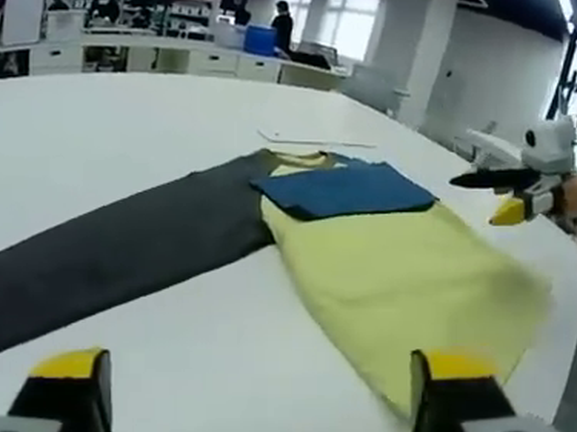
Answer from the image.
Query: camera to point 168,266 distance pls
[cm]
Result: 24.3
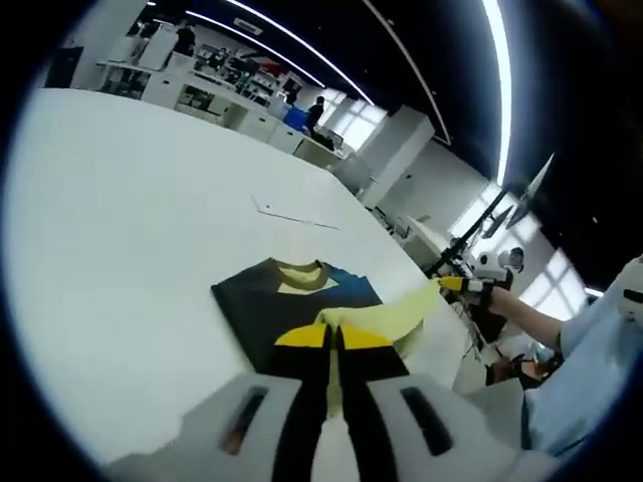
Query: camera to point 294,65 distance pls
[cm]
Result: 515.1
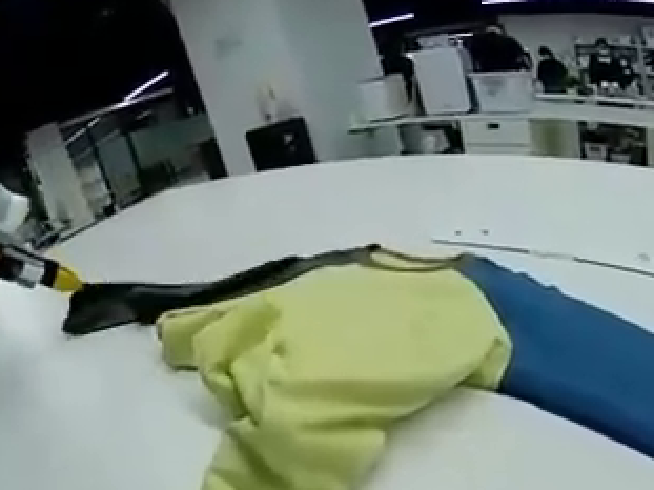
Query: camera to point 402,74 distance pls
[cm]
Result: 266.4
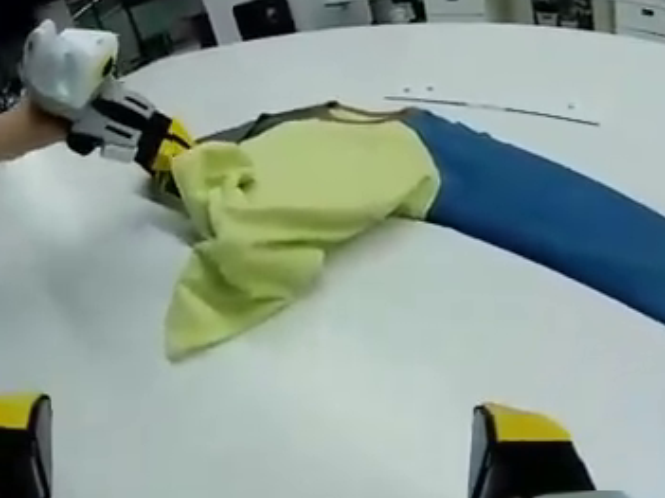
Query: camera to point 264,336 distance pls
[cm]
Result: 23.2
